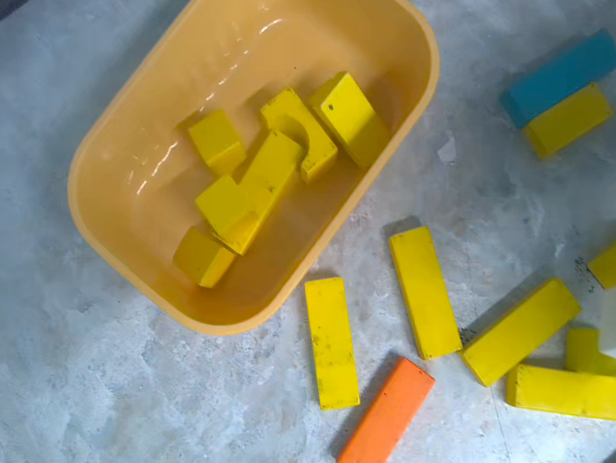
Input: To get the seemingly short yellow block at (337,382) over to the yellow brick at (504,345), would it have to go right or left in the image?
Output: Right.
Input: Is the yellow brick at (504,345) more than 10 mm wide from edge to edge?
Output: Yes.
